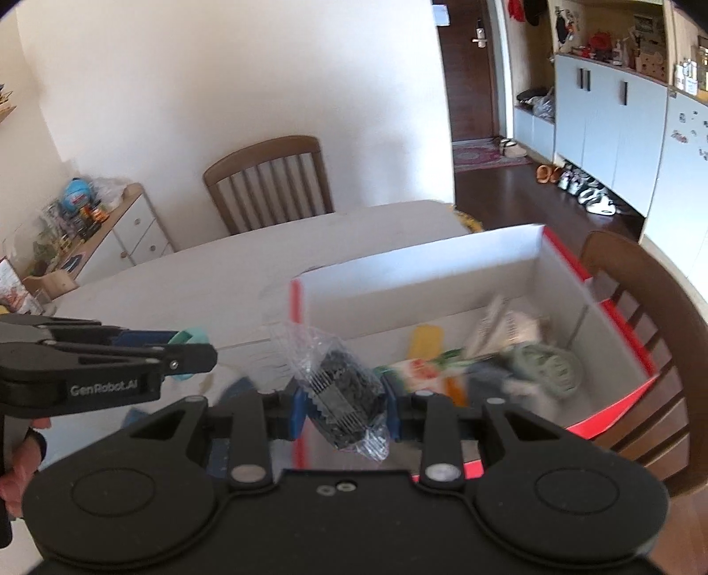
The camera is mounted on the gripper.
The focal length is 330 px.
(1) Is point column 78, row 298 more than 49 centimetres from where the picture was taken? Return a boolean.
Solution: True
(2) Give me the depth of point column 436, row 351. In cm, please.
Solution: ~31.9 centimetres.
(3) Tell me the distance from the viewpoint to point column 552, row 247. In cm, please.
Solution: ~29.4 centimetres.
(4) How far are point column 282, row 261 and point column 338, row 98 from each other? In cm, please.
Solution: ~83.9 centimetres.
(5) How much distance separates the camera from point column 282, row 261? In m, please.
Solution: ~0.546 metres.
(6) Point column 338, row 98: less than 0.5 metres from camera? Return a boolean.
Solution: False
